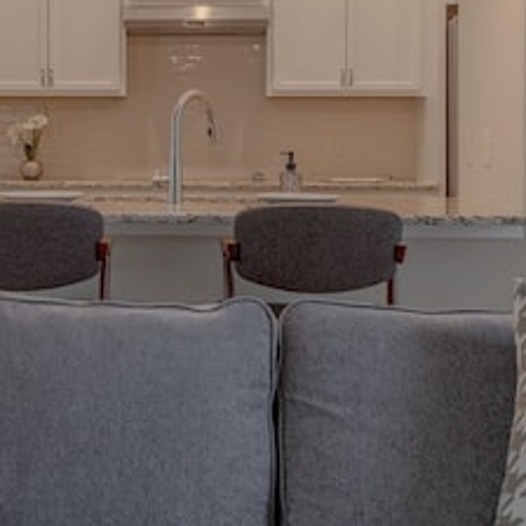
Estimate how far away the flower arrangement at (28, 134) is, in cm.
513.7
